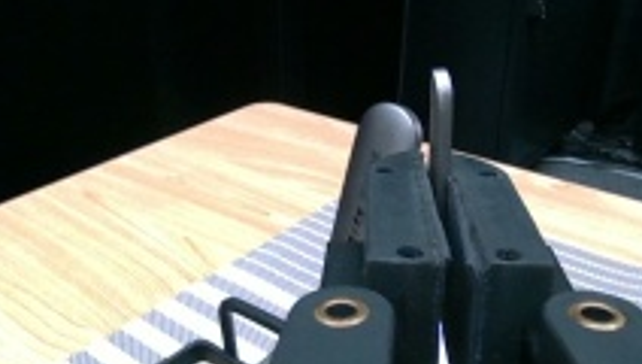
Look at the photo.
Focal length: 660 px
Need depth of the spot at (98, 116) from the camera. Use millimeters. The camera is 1355mm from the spot at (98, 116).
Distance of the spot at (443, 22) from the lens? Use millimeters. Close to 1531mm.
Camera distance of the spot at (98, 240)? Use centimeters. It's 46.5cm away.
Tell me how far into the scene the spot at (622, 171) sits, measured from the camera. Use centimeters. About 185.7cm.
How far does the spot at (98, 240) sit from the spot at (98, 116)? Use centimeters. 95.2cm or so.
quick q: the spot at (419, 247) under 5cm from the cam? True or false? false
